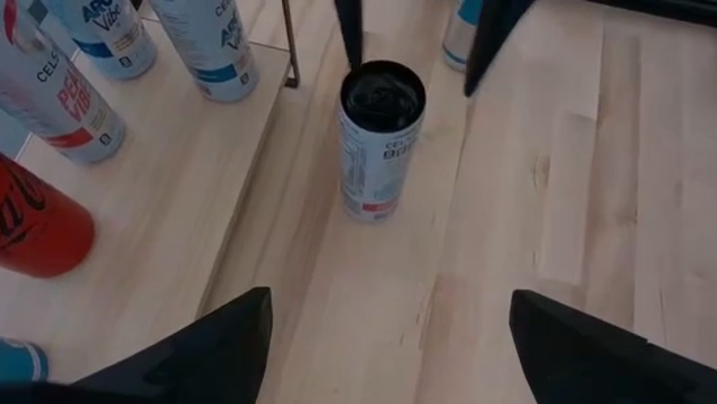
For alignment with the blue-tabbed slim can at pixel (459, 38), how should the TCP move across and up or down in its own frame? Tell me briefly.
You'd move 0.084 m to the right and 0.101 m up.

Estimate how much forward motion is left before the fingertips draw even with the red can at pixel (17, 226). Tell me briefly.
Still 0.152 m.

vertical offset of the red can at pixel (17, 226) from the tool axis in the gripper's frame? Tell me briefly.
It's 0.027 m down in the gripper's frame.

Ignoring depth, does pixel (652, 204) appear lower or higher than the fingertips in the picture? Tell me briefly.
Pixel (652, 204) is higher in the picture.

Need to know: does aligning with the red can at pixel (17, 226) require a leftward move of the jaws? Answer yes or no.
yes

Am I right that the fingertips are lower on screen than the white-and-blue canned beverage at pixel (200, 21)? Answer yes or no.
Yes.

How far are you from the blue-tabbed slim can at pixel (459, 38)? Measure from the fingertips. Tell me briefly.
The blue-tabbed slim can at pixel (459, 38) is 0.395 m away.

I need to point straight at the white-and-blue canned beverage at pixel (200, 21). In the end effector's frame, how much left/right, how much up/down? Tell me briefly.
Shift 0.128 m to the left and 0.099 m up.

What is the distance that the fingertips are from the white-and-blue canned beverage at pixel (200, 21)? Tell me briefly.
Estimated at 0.285 m.

